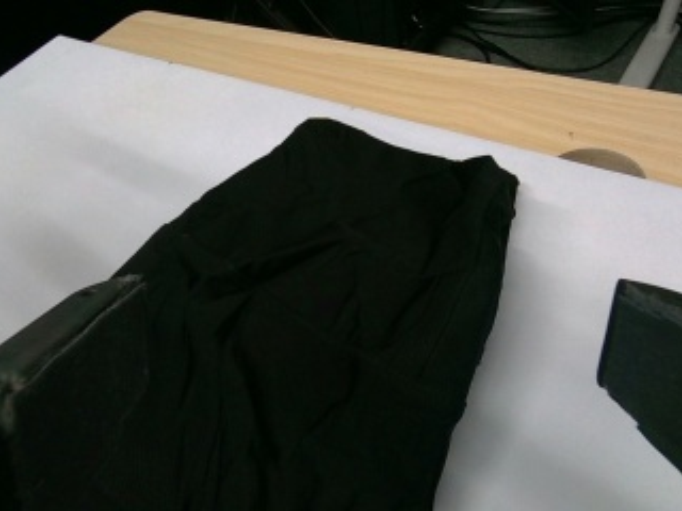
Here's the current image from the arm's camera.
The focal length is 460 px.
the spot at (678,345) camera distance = 7.0 centimeters
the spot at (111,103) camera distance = 38.7 centimeters
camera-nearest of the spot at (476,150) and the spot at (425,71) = The spot at (476,150)
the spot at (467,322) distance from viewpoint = 17.0 centimeters
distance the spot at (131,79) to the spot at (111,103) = 3.2 centimeters
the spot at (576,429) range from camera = 16.5 centimeters
